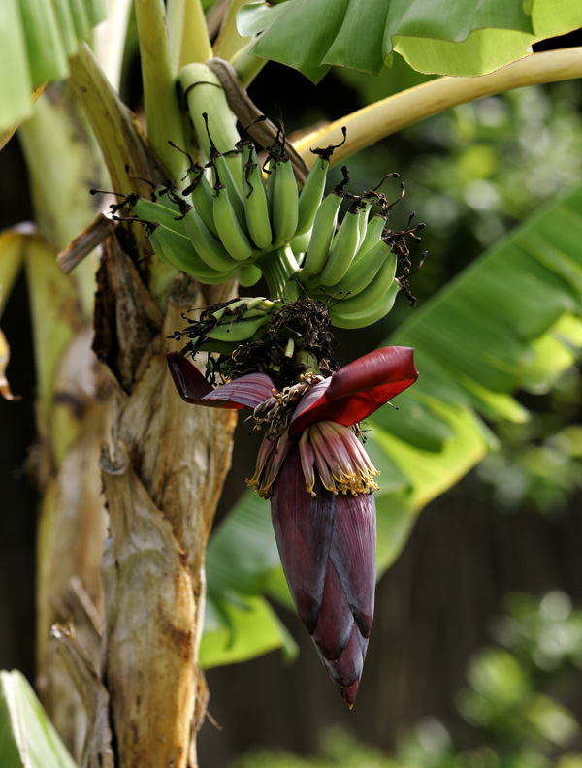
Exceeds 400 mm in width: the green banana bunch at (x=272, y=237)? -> No
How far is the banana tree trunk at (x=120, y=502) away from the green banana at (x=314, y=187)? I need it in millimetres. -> 384 mm
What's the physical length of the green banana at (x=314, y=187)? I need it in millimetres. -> 101 mm
